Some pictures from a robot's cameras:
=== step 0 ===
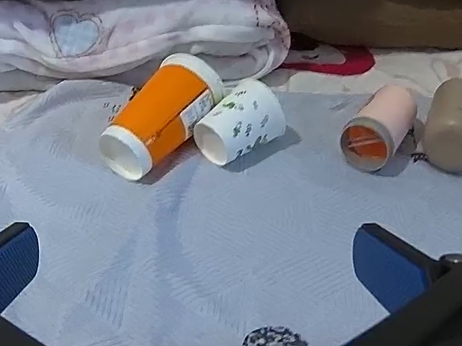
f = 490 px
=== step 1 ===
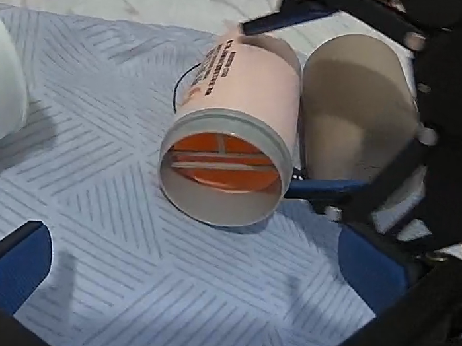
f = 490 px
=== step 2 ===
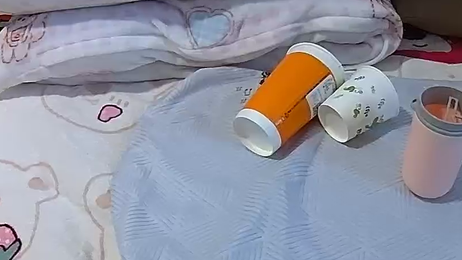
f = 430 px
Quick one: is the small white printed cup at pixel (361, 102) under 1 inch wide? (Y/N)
N

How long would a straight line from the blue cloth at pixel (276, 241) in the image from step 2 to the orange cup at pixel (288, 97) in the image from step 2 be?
6.4 inches

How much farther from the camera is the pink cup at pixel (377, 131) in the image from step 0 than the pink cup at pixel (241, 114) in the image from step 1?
10.9 inches

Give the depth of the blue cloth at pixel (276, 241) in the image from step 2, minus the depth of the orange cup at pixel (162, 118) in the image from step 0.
-3.1 inches

